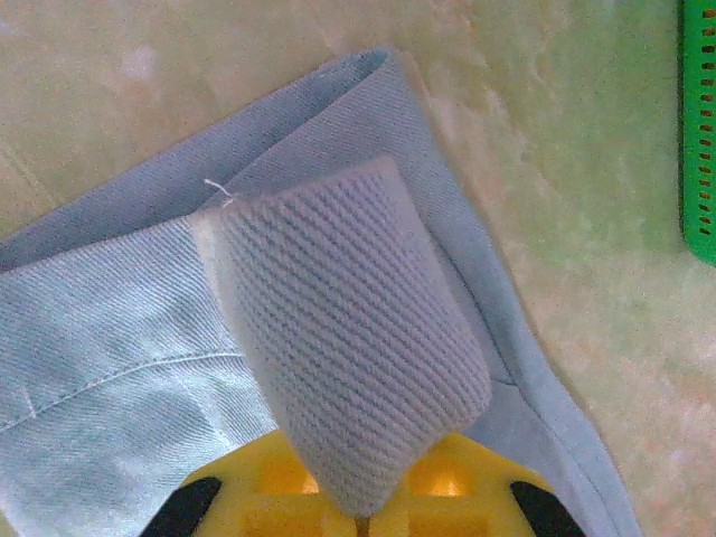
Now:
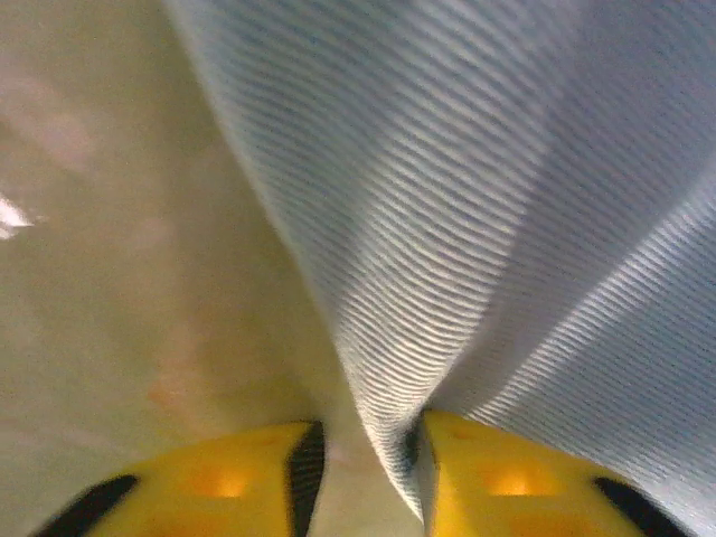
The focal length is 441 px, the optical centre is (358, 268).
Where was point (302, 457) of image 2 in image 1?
on the gripper
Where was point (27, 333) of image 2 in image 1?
out of view
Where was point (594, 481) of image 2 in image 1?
on the gripper
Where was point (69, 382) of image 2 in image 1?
out of view
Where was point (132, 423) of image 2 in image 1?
out of view
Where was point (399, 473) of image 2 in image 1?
out of view
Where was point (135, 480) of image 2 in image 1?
on the gripper
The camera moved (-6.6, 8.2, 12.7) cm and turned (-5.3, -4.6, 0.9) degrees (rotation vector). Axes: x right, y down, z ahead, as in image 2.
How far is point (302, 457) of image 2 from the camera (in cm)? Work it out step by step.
Match in image 1: it moves with the camera, so can't triangulate
Depth by eye ≈ 7.9 cm
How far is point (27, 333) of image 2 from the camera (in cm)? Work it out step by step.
Match in image 1: out of view, so can't triangulate
Depth by eye ≈ 6.1 cm
